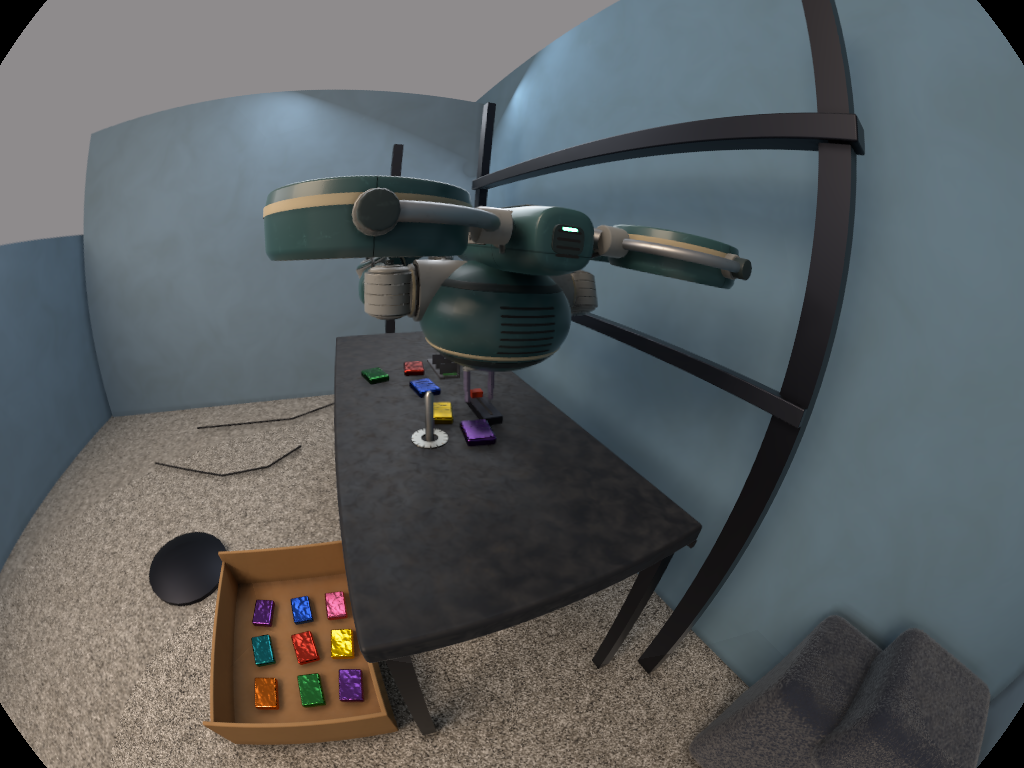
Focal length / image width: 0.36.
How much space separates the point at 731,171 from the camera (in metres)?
0.825

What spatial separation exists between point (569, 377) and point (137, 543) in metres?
2.397

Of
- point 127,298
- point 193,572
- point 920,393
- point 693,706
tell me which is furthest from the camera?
point 127,298

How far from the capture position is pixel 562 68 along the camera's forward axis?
142.2 cm

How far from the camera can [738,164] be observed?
0.796m

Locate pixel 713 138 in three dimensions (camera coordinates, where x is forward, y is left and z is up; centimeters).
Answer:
(59.2, -44.8, 54.6)

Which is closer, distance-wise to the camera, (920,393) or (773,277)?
(920,393)

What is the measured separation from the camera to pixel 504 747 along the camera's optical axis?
2.231ft

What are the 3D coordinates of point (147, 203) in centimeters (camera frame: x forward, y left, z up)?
(147.4, 271.7, 134.6)

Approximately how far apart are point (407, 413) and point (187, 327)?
7.956ft

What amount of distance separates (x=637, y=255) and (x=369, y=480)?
0.709 meters

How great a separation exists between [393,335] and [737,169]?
174.1 cm

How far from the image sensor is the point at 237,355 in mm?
2276

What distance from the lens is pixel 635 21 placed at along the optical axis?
92.5 centimetres

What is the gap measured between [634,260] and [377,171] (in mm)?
2525

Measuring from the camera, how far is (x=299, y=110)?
1793 millimetres

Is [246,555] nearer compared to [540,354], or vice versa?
[540,354]

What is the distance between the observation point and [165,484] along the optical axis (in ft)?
4.551

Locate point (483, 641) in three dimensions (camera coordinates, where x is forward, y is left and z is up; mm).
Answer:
(1051, 100, -902)

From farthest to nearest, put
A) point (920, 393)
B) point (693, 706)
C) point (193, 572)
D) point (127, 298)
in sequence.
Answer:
1. point (127, 298)
2. point (193, 572)
3. point (693, 706)
4. point (920, 393)

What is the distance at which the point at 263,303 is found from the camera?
224.8 centimetres

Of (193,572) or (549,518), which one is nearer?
(549,518)

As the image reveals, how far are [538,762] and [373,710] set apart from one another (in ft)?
1.684
